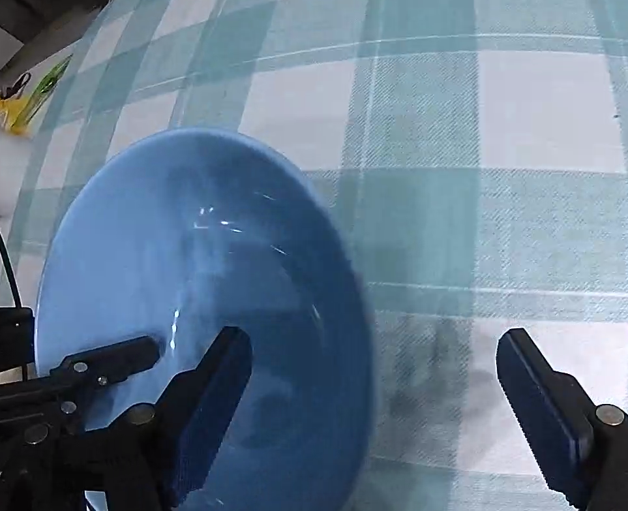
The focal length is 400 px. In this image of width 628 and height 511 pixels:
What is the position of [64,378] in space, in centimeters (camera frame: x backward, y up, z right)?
(-14.0, -5.2, -10.7)

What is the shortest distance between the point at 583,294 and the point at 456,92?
12.4 centimetres

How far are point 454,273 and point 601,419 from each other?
0.402 feet

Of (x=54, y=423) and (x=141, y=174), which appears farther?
(x=141, y=174)

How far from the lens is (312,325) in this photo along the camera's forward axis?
16.5 cm

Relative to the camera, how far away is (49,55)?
1.590 meters

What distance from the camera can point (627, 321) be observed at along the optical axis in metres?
0.137

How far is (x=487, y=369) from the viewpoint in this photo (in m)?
0.163

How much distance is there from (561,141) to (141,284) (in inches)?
8.61

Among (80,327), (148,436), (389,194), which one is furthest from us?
(389,194)

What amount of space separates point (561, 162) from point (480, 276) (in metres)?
0.070

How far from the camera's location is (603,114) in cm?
15.7

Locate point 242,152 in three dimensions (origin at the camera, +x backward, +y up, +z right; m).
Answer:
(-0.142, 0.037, -0.027)

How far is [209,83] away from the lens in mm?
277

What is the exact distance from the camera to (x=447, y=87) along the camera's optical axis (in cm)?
19.7

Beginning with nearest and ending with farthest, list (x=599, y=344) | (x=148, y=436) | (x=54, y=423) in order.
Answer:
(x=148, y=436)
(x=54, y=423)
(x=599, y=344)

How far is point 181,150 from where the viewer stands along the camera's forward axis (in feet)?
0.498

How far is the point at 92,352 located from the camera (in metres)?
0.161

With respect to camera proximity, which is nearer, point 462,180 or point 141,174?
point 141,174

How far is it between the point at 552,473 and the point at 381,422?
0.124m

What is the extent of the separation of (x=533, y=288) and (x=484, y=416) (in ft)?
0.204

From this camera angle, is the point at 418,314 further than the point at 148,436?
Yes

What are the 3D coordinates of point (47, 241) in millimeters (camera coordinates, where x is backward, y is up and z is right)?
(-335, 9, -268)
